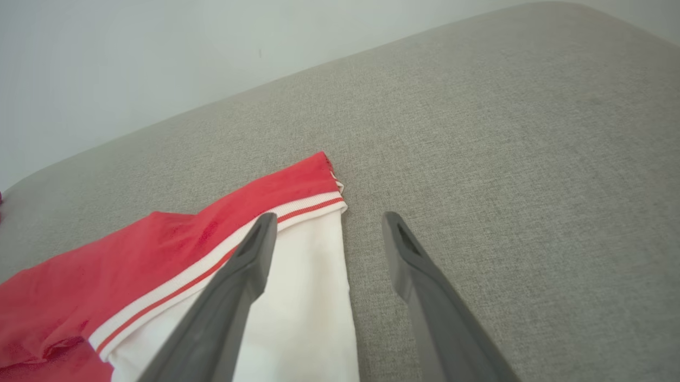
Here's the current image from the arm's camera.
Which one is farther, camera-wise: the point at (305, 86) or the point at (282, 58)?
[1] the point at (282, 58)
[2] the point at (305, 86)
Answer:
1
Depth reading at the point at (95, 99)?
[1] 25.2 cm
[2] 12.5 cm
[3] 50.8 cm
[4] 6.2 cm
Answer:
3
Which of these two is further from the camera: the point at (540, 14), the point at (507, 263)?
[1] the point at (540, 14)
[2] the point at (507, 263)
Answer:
1
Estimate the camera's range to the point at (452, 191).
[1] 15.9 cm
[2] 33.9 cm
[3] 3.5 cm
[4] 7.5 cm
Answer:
1
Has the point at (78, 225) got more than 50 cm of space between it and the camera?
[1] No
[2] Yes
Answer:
1
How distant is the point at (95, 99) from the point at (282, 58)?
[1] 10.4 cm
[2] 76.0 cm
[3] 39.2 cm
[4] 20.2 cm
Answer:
3
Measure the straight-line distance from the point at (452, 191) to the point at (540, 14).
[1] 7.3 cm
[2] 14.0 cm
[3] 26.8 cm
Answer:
3
